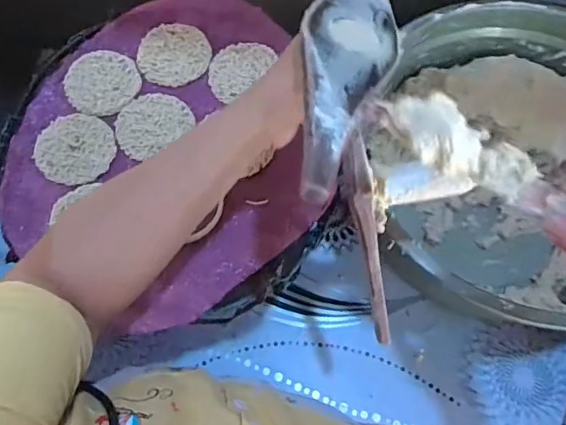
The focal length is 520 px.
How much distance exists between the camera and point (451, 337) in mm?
672

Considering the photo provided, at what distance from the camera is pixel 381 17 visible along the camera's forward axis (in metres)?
0.37

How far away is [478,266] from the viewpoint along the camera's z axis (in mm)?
711

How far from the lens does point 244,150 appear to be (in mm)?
376

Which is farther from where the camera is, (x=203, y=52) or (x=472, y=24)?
(x=472, y=24)

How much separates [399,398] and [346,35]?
0.47 metres

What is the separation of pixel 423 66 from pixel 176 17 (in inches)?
13.50

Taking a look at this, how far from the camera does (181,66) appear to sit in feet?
1.84

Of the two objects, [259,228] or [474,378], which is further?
[474,378]

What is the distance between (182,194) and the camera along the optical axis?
37.0 cm

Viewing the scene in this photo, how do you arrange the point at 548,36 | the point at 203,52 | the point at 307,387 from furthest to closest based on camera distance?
the point at 548,36 → the point at 307,387 → the point at 203,52

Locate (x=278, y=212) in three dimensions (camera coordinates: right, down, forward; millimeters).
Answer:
(-5, 0, 504)

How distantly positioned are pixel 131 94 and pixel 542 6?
1.741 feet

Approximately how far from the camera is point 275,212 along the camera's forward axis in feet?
1.65

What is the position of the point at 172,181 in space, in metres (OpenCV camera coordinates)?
(-0.079, -0.022, 0.366)

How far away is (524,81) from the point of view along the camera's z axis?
2.294 feet

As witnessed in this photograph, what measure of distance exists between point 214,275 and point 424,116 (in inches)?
10.04

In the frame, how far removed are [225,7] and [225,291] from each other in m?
0.33

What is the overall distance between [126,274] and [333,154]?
0.582ft

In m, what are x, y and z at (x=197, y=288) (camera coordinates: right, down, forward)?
(-0.080, 0.070, 0.473)

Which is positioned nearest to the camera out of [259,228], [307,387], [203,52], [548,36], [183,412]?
[183,412]

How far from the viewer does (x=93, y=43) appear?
0.56 metres

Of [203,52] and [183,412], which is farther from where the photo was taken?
[203,52]
